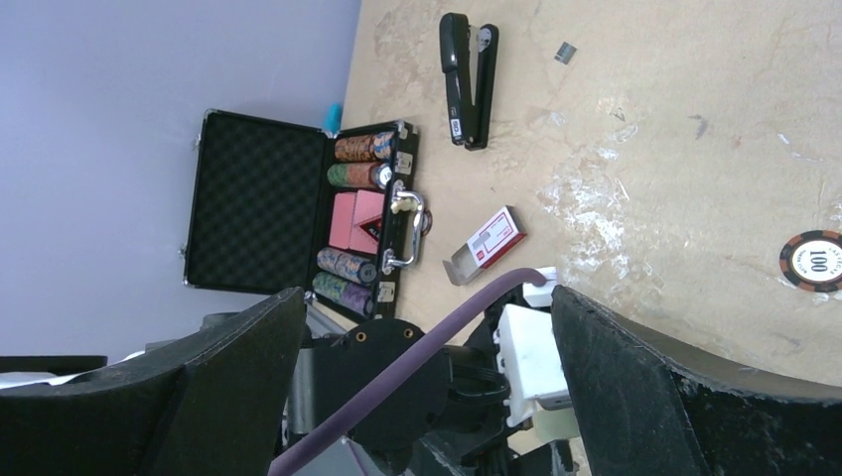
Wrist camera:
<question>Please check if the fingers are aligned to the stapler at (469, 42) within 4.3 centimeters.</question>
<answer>Nope</answer>
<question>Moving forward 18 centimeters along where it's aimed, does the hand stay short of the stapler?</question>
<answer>Yep</answer>
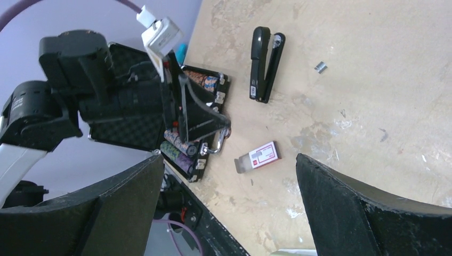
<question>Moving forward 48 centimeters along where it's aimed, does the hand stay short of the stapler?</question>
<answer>Nope</answer>
